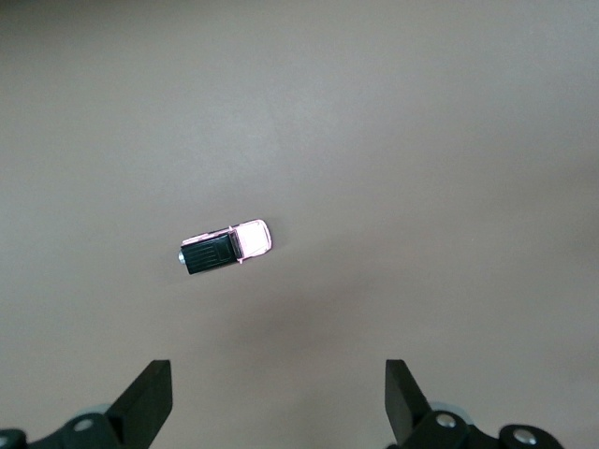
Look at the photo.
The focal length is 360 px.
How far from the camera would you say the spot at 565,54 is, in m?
0.552 m.

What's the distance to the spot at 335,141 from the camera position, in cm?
54.7 cm.

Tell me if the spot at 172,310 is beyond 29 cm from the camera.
Yes.

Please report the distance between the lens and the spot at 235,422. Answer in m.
0.589 m.

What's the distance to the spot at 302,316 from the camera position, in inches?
22.7 in.

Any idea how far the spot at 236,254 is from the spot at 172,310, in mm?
148 mm.

